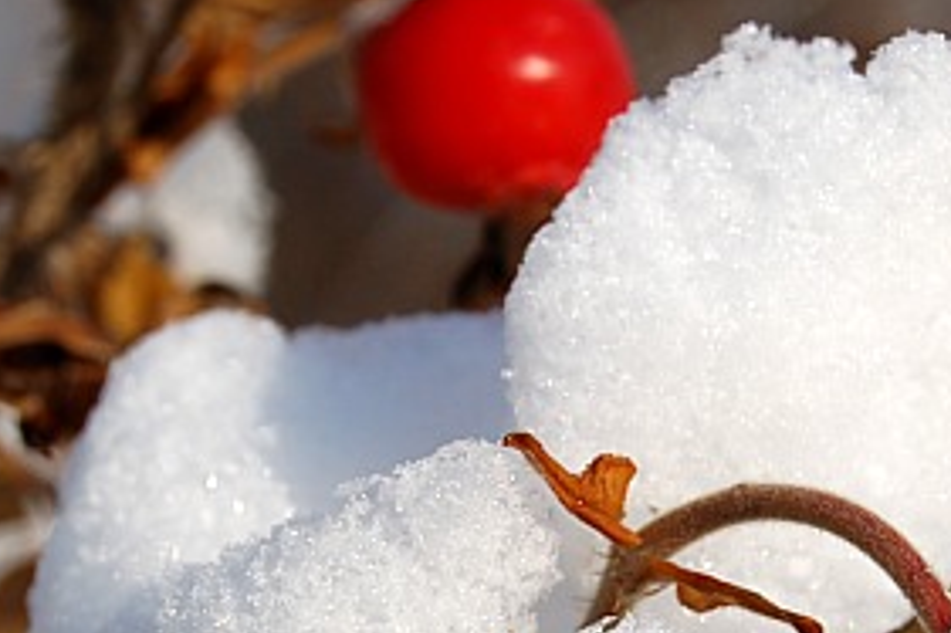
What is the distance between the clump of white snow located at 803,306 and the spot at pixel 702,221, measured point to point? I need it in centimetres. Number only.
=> 0.9
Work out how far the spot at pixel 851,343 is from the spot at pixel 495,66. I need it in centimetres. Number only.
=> 6.6
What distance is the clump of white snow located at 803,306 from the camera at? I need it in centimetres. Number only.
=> 21.9
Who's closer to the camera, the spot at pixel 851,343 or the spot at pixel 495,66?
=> spot at pixel 851,343
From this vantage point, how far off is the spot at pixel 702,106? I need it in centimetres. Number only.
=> 22.4
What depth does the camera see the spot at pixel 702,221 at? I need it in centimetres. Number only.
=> 22.1
